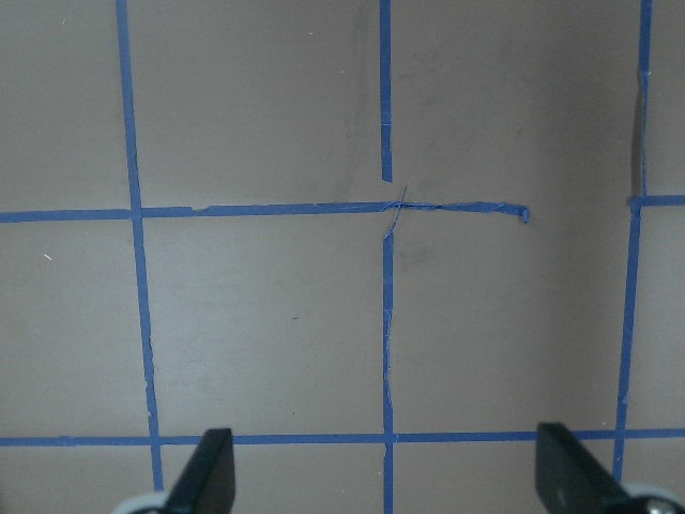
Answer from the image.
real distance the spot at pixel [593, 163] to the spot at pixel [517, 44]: 13.1 cm
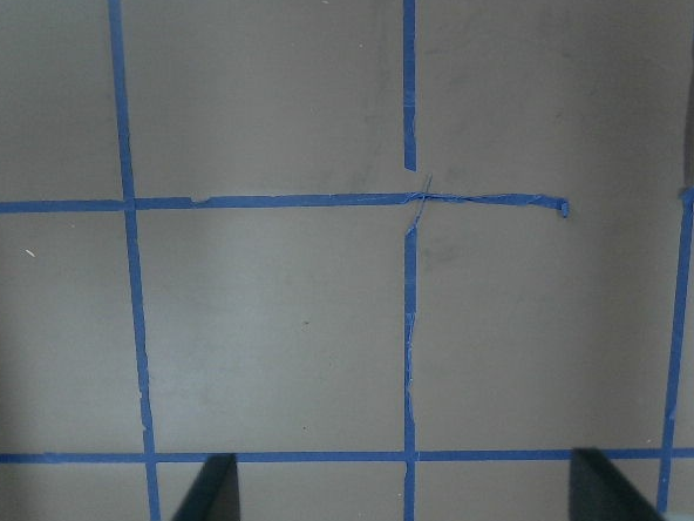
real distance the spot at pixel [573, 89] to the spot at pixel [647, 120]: 6.7 cm
